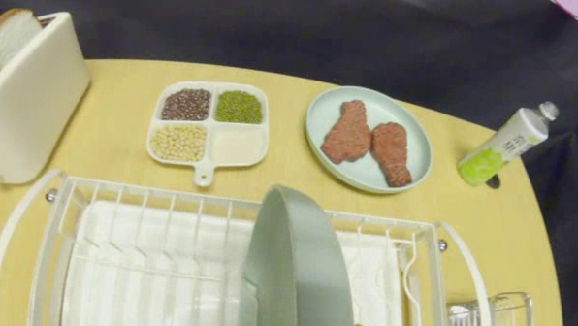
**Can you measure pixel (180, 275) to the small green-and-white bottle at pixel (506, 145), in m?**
About 0.472m apart.

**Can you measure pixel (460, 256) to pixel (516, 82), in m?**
About 0.525m apart.

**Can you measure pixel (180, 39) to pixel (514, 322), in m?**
About 0.798m apart.

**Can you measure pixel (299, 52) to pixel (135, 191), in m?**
About 0.419m apart.

